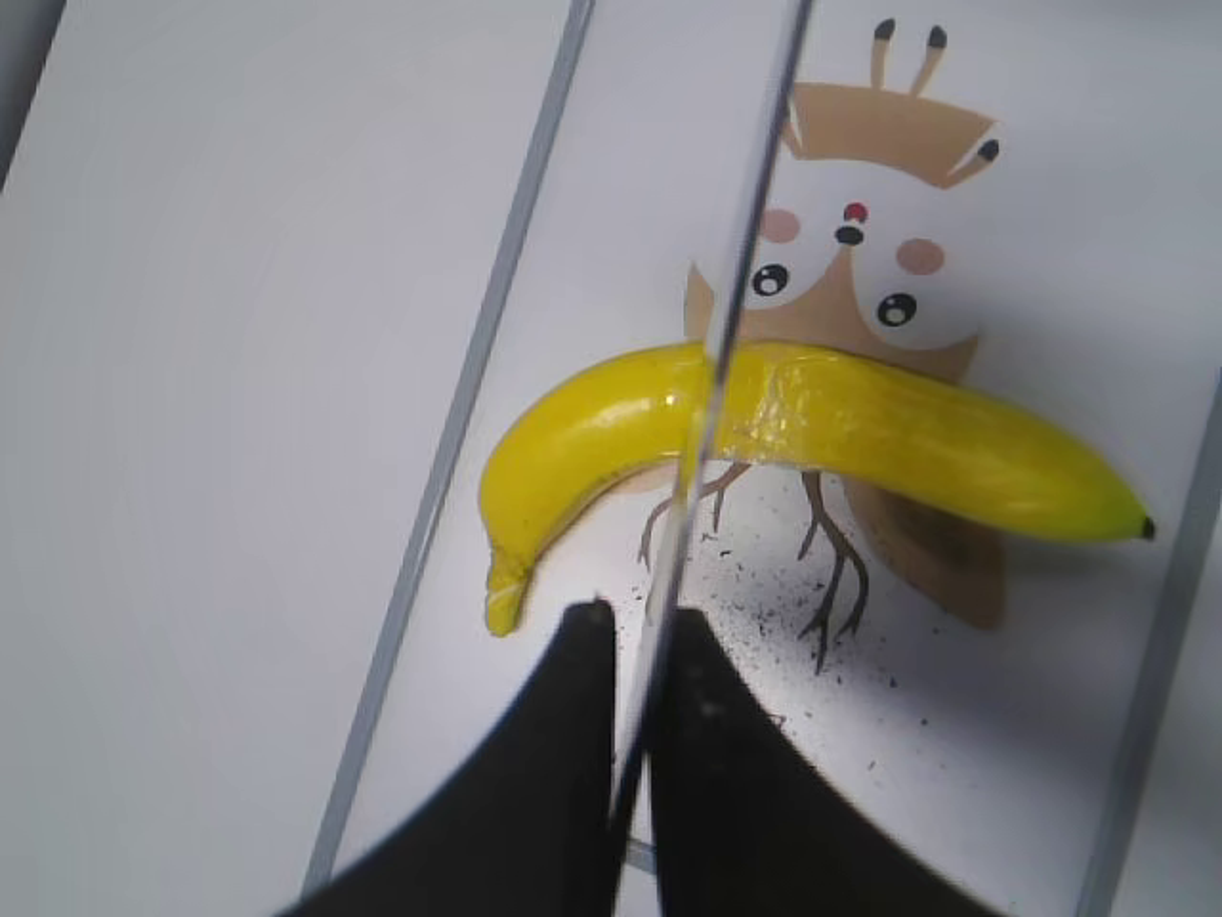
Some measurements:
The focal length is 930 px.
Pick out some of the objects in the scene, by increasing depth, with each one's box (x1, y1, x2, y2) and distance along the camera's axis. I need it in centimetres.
- yellow banana: [479, 342, 1153, 636]; 24.3 cm
- white deer print mat: [344, 0, 1222, 913]; 27.6 cm

